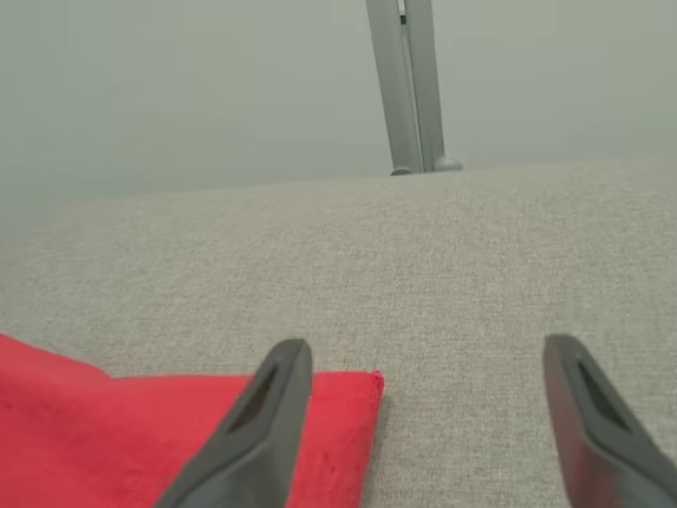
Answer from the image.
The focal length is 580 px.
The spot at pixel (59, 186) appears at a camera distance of 92.1 cm.
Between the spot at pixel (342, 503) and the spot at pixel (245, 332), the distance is 13.2 cm.
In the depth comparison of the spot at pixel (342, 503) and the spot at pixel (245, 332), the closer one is the spot at pixel (342, 503).
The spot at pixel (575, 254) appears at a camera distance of 31.2 cm.
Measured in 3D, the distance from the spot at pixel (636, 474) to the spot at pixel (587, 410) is 1.3 cm.
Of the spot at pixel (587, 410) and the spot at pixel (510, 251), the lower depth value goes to the spot at pixel (587, 410).
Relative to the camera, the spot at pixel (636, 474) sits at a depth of 7.0 cm.
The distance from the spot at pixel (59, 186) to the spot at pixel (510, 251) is 78.8 cm.
